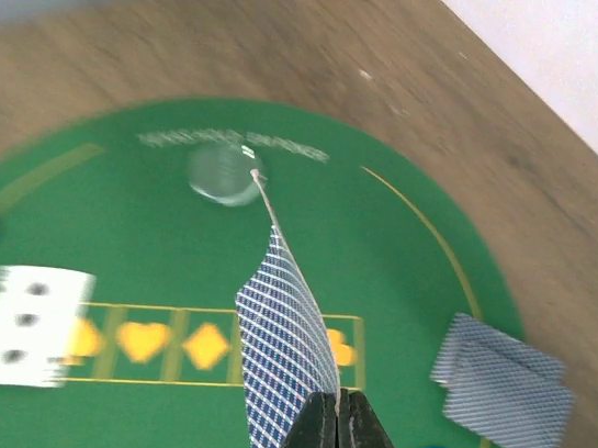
**Question:** How wide is the playing card at (503, 401), for grasping purposes?
A. 8.6 cm
B. 4.7 cm
C. 28.3 cm
D. 15.6 cm
**Answer:** A.

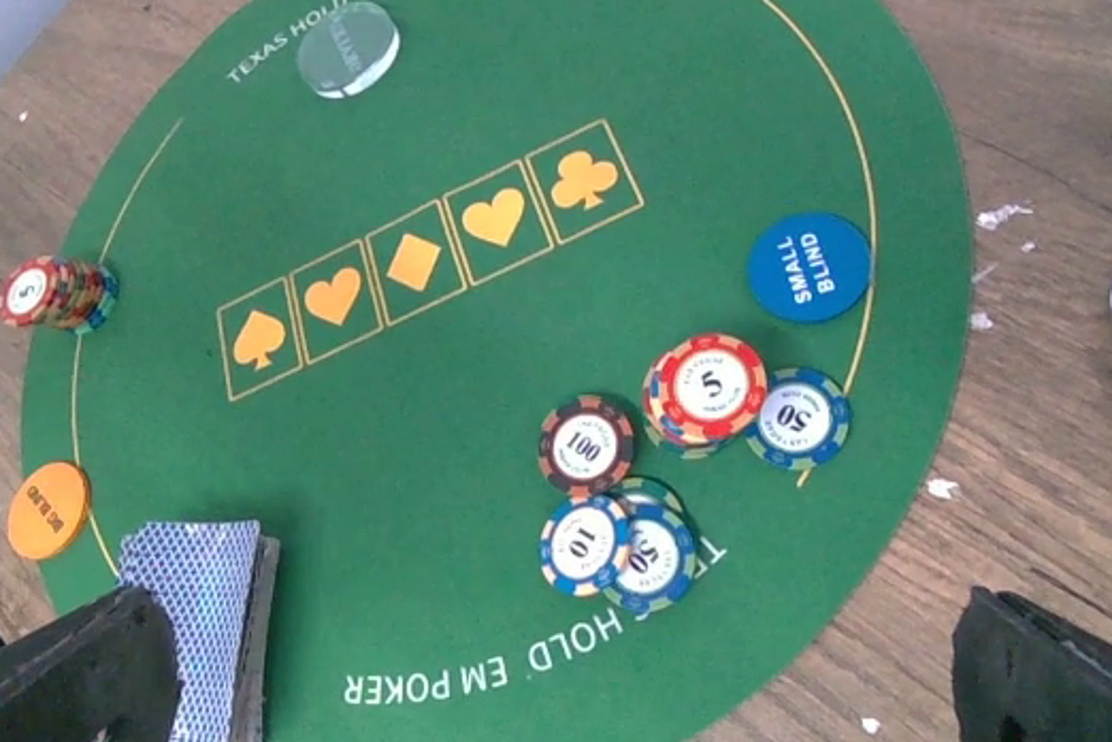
**Question:** How wide is the orange disc, for grasping purposes?
A. 10.1 cm
B. 5.1 cm
**Answer:** B.

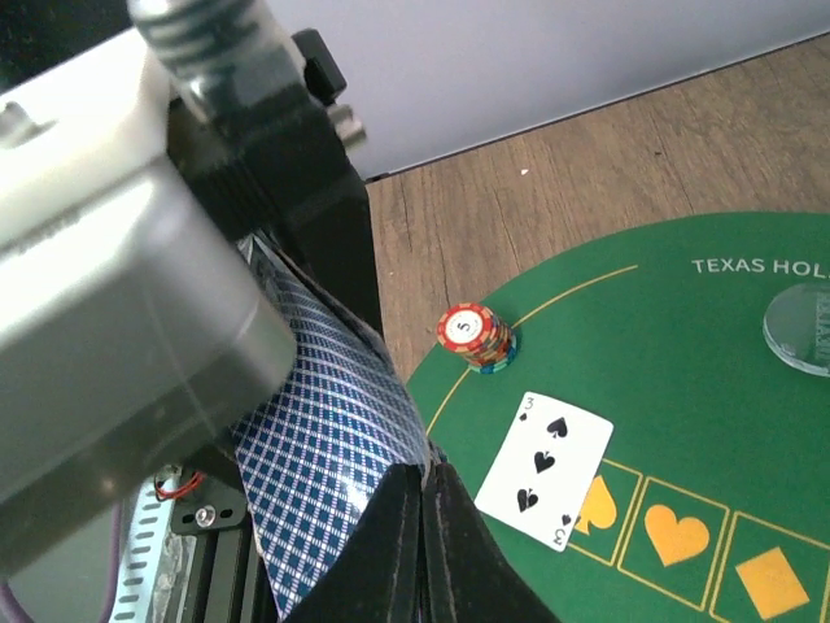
**Question:** How wide is the spade card, for grasping purposes?
A. 10.2 cm
B. 3.4 cm
C. 5.9 cm
**Answer:** C.

